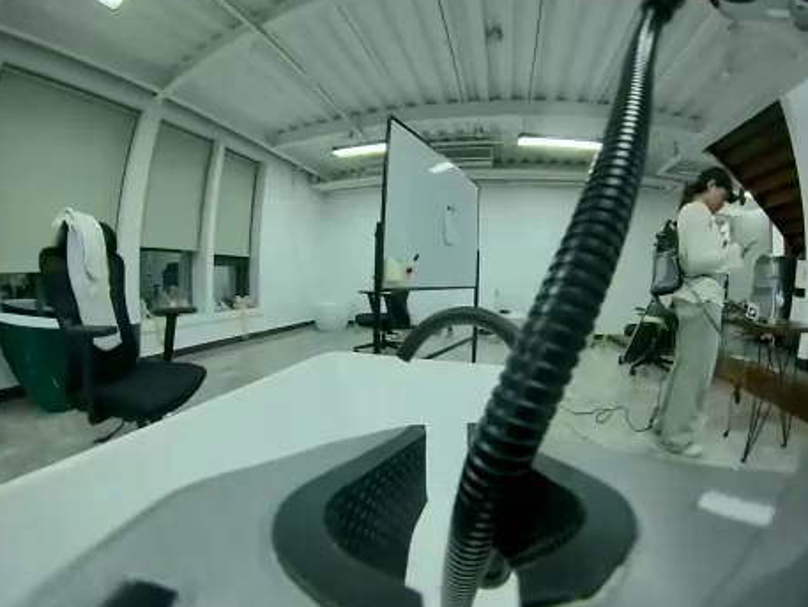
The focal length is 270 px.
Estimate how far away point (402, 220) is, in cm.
133.8
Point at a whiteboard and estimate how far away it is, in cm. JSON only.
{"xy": [434, 213], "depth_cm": 161.0}
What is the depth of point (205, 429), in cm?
50.8
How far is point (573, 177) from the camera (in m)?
3.608
